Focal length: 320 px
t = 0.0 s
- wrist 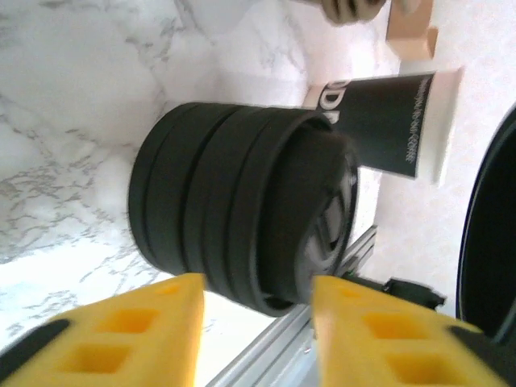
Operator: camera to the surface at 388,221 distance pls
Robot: Approx. 0.746m
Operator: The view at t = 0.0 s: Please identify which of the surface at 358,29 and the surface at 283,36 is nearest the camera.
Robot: The surface at 283,36
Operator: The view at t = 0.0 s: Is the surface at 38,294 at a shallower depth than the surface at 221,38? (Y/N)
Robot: Y
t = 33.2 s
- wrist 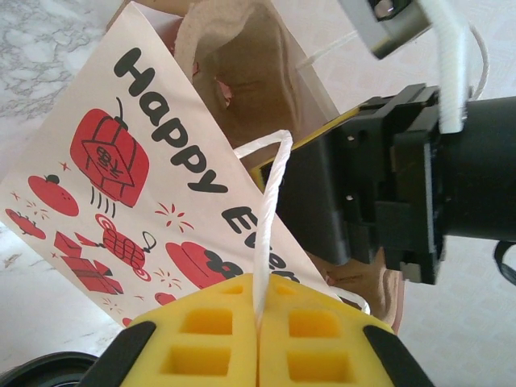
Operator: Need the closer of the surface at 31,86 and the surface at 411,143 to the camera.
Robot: The surface at 411,143
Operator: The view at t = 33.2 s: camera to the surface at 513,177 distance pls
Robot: Approx. 0.102m
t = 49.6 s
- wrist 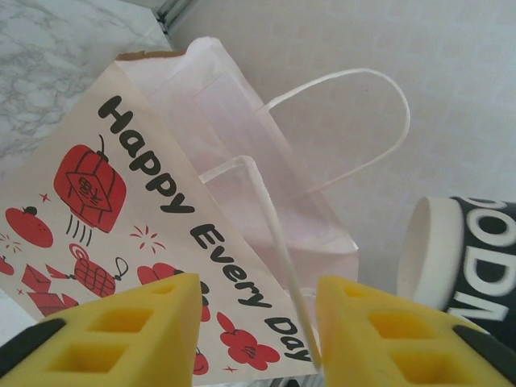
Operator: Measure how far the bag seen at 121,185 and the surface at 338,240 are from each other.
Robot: Approx. 0.186m
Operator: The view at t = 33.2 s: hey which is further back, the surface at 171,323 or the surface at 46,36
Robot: The surface at 46,36
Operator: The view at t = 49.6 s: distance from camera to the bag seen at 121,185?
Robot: Approx. 0.170m
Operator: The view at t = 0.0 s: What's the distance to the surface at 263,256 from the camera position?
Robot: Approx. 0.108m
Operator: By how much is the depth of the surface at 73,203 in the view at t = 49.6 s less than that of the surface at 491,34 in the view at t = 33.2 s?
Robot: 0.218m
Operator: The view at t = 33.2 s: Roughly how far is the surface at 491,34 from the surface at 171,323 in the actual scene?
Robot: Approx. 0.533m
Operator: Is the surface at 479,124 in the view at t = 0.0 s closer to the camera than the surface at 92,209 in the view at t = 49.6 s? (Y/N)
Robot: N
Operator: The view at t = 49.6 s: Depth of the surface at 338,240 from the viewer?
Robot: Approx. 0.277m
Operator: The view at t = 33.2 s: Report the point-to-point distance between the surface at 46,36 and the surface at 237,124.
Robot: Approx. 0.294m
